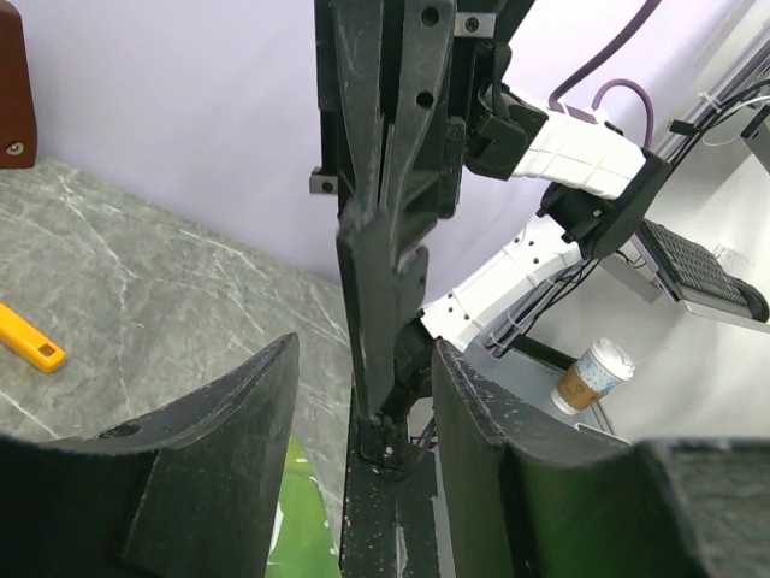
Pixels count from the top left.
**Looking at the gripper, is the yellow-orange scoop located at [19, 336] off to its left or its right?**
left

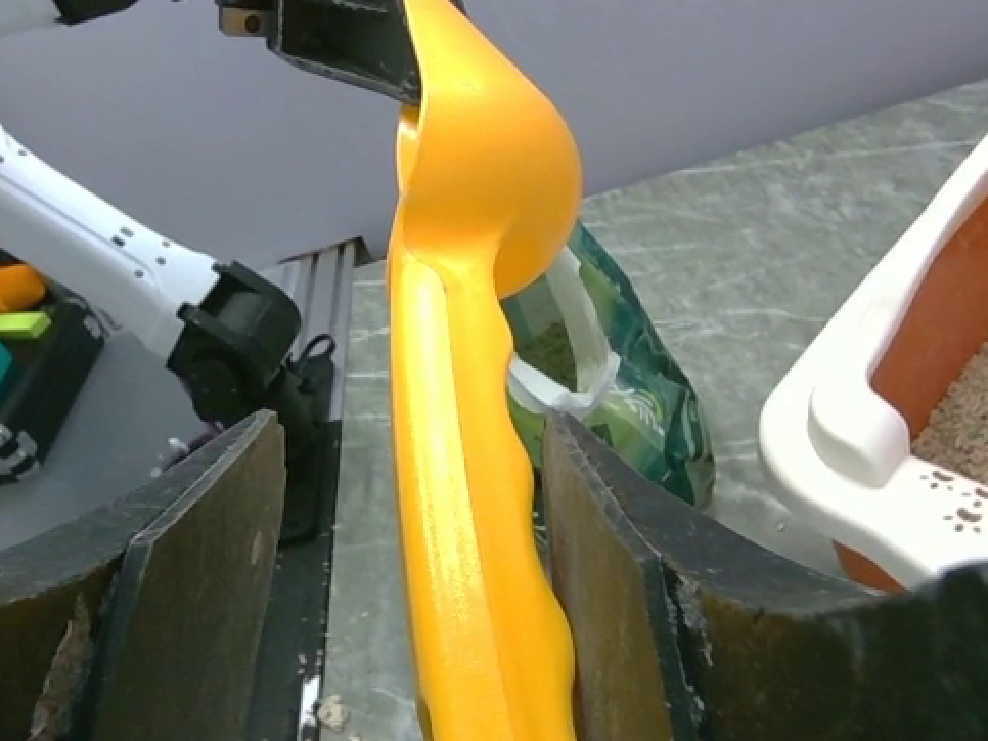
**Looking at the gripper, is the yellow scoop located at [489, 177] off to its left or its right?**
right

